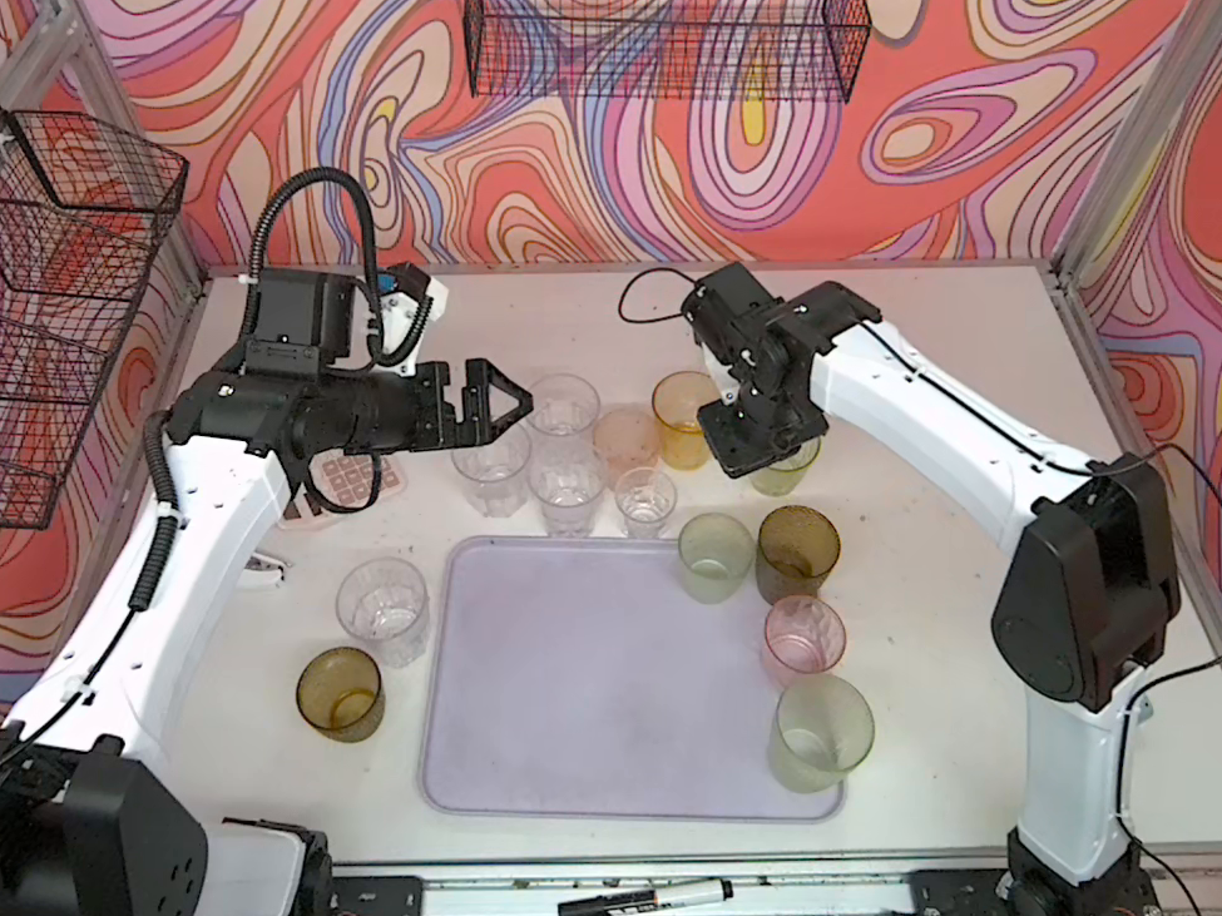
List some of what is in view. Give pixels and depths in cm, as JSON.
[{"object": "pale green frosted large cup", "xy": [822, 727], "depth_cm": 83.7}, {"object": "clear cup", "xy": [567, 476], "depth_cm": 100.5}, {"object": "small white clip", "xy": [266, 573], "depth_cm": 93.5}, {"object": "peach transparent cup", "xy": [626, 437], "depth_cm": 100.6}, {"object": "dark amber cup", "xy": [341, 693], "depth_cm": 85.7}, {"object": "clear cup near tray", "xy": [384, 602], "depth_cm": 91.6}]
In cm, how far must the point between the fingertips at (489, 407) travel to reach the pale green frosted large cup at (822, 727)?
42.2
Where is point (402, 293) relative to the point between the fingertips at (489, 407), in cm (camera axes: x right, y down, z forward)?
-5.8, -9.2, -7.5
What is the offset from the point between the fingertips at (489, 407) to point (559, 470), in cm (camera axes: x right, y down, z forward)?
5.2, 7.9, 21.1
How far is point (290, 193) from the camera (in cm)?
60.9
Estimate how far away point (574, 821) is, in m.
0.797
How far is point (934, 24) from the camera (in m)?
1.012
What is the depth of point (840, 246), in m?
1.258
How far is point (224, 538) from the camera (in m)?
0.498
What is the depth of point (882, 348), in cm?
60.1
